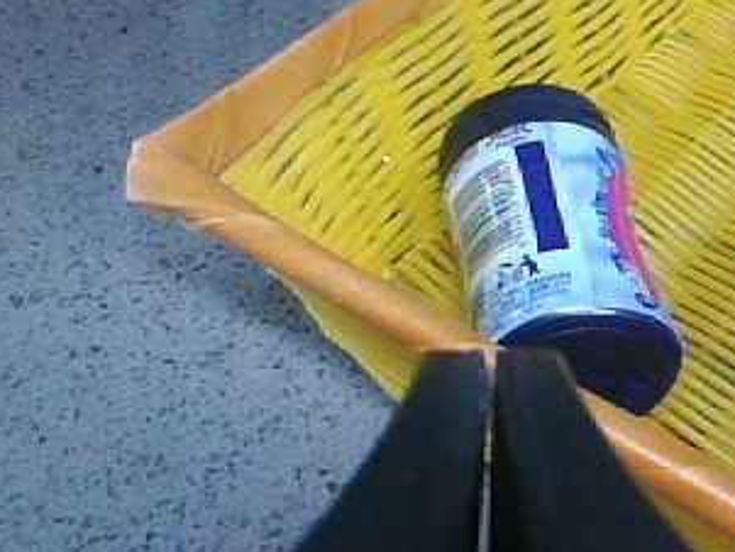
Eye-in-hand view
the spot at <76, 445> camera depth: 299 millimetres.
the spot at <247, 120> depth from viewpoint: 267 millimetres.
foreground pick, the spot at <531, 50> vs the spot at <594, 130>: The spot at <594, 130>.
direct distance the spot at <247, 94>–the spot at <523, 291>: 75 millimetres.
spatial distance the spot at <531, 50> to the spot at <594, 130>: 65 millimetres.
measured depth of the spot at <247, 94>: 267 millimetres.
